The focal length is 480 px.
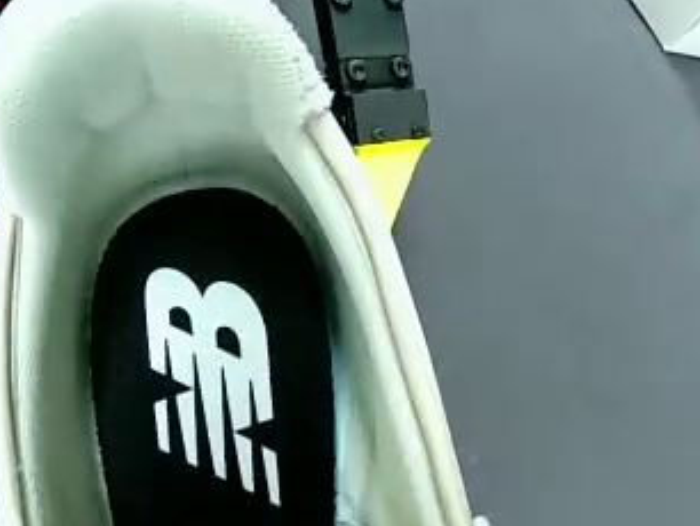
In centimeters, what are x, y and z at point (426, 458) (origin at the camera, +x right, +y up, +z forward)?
(1.4, -3.2, 7.5)

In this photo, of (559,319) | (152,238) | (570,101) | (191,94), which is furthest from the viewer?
(570,101)

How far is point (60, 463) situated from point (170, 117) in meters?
0.067

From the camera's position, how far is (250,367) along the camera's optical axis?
0.104 metres

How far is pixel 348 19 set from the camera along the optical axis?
0.367 feet

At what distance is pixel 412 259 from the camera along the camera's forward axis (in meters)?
0.163

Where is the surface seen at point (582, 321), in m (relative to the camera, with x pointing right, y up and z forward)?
(0.088, -0.018, 0.166)

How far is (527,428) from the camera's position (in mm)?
153

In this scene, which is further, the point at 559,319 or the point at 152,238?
the point at 559,319

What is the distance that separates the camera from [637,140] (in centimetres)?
19.2

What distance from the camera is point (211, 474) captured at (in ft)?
0.331

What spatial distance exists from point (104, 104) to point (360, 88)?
2.68 inches

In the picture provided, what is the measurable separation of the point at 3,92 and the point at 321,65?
0.147m

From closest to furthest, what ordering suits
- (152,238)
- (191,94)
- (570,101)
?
(191,94) → (152,238) → (570,101)

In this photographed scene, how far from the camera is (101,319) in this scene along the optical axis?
98 mm

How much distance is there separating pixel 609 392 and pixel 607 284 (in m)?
0.041

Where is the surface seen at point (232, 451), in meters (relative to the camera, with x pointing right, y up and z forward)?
(-0.027, -0.043, 0.102)

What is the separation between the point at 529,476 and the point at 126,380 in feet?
0.443

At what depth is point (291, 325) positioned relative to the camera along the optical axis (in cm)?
10.5

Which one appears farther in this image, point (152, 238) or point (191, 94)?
point (152, 238)

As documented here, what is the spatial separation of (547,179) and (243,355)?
0.138 m

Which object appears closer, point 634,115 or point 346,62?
point 346,62

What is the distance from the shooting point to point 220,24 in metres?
0.057
